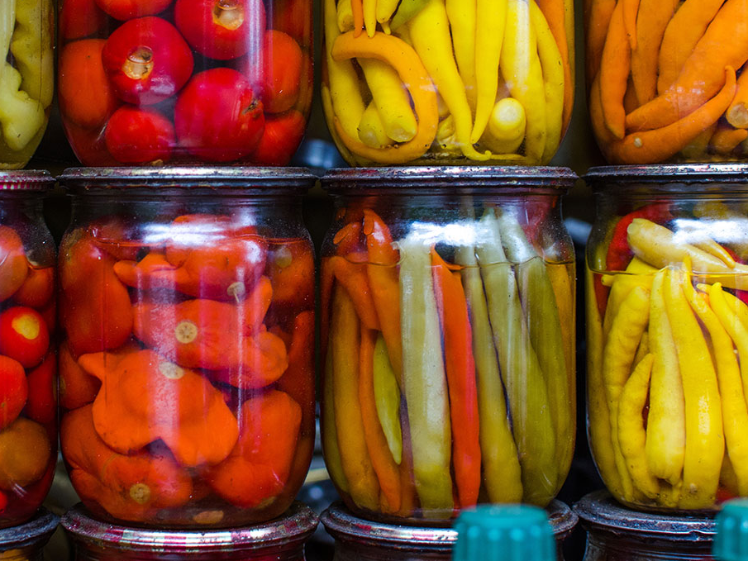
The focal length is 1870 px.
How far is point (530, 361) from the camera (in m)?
0.642
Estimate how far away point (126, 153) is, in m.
0.645
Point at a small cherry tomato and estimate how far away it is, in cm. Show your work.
Location: (219, 116)
Opposite edges: (209, 70), (226, 160)
Apparent size = sqrt((226 - 209)^2 + (160 - 70)^2) = 92 px
Real size ≈ 3.1 cm
Depth = focal length * real size / apparent size = 1870 * 3.1 / 92 = 63.0 cm
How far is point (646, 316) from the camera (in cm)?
64.6
